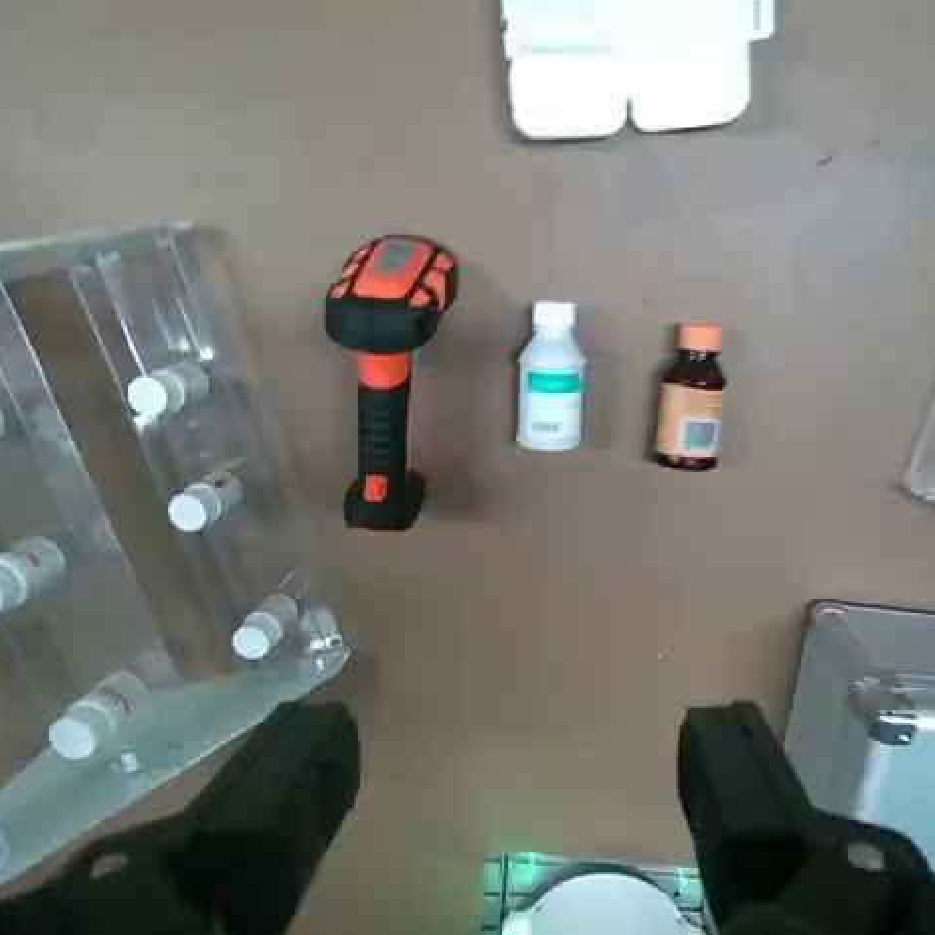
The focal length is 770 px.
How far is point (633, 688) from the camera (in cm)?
62.8
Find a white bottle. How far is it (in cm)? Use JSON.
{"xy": [552, 362], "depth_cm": 51.4}
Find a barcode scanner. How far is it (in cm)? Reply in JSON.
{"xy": [394, 289], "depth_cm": 46.8}
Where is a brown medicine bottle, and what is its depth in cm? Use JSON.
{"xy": [692, 384], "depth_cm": 51.7}
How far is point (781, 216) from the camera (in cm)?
51.9
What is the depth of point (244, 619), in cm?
62.2
